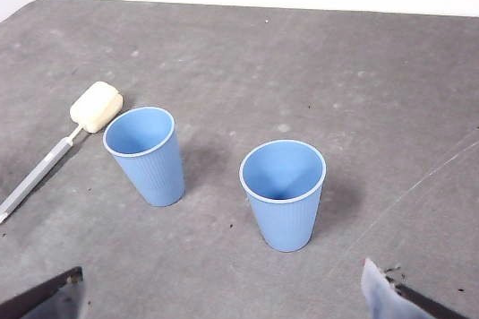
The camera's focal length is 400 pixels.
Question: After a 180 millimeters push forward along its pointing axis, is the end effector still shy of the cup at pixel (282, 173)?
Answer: yes

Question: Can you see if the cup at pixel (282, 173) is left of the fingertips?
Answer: no

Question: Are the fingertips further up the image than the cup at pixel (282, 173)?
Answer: no

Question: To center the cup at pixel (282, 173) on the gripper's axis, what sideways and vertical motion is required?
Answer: right 59 millimeters, down 58 millimeters

